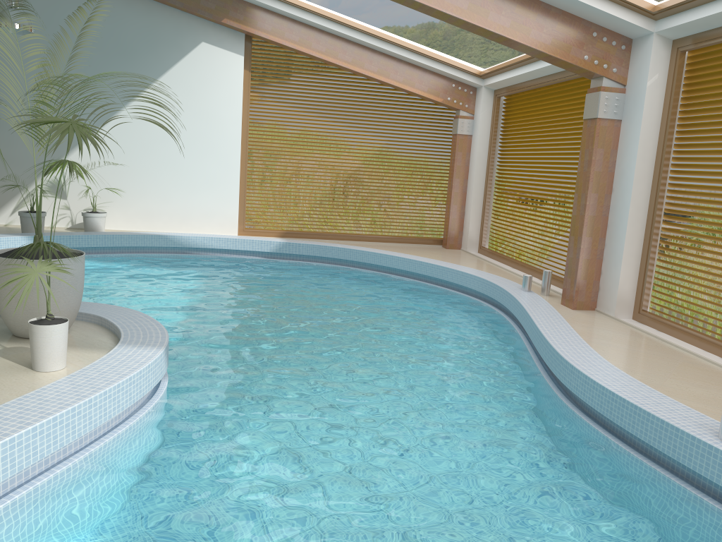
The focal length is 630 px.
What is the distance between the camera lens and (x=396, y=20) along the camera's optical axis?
17893 mm

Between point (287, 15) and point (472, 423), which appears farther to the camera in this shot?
point (287, 15)

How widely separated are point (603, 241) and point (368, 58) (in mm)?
5970

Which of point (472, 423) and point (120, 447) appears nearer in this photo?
point (120, 447)

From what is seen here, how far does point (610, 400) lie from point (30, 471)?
12.0ft

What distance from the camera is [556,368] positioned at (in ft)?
17.2

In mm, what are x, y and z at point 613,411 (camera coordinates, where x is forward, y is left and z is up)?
(4334, -1747, -975)

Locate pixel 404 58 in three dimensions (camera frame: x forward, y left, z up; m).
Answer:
(11.20, -0.78, 3.81)

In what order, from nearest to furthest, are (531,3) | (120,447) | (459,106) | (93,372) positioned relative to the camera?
(120,447), (93,372), (531,3), (459,106)

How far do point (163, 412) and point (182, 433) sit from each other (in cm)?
38

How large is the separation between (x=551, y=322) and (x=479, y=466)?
110 inches

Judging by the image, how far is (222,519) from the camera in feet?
10.1

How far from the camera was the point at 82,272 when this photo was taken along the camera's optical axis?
196 inches

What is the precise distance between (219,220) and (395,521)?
9.24 metres

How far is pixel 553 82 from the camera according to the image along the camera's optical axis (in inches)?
362

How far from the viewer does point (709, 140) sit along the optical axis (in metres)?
6.36

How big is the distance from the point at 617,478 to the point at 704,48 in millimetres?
4832

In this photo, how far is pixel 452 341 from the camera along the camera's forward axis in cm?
655

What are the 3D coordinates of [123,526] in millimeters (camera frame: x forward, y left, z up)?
(2960, 1123, -1210)

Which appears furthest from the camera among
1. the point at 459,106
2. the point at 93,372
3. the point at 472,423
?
the point at 459,106

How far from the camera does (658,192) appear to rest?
21.9 ft

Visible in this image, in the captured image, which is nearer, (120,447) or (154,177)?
(120,447)

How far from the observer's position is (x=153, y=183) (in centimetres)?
1136
